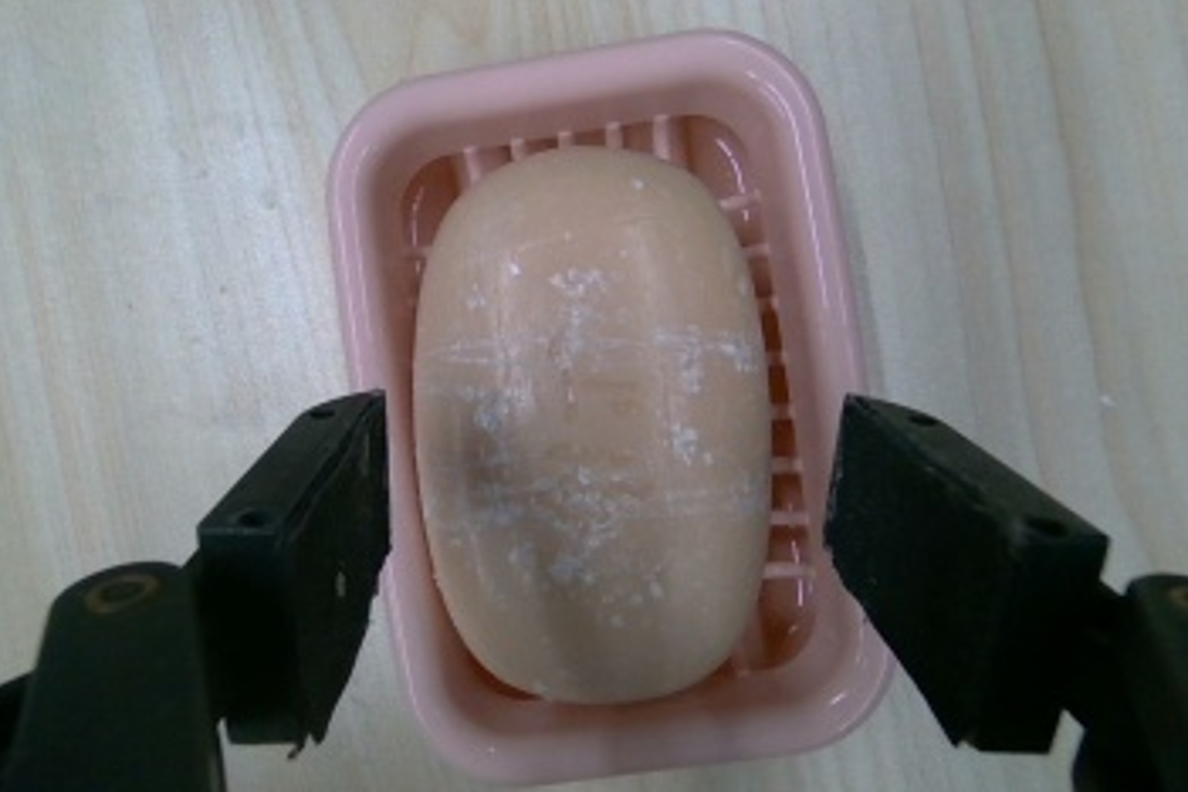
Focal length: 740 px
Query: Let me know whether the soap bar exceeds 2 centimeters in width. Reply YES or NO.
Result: YES.
